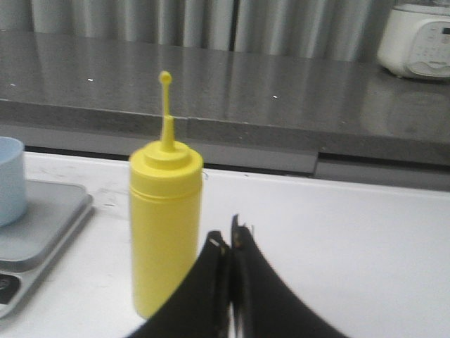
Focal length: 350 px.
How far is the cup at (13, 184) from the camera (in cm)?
38.8
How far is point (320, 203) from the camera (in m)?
0.54
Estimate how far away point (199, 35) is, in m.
1.00
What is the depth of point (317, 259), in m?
0.43
